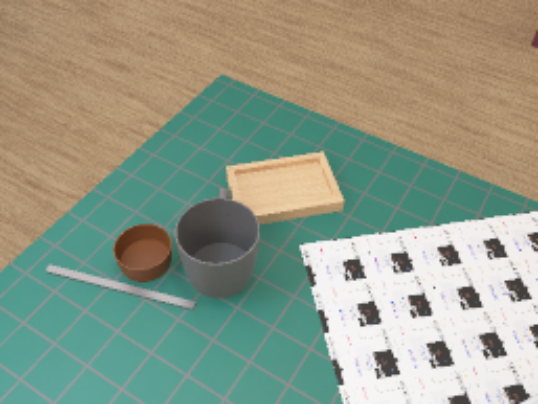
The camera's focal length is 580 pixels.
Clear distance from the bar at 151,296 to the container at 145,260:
0.7 centimeters
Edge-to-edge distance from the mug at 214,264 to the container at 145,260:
1.3 centimeters
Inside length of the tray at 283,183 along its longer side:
10.6 centimeters
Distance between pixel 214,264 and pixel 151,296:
9.5 centimeters
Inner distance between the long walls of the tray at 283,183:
6.6 centimeters
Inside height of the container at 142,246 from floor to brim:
2.3 centimeters
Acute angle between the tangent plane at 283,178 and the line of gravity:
88 degrees
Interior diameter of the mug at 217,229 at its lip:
7.9 centimeters
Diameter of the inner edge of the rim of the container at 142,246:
5.8 centimeters
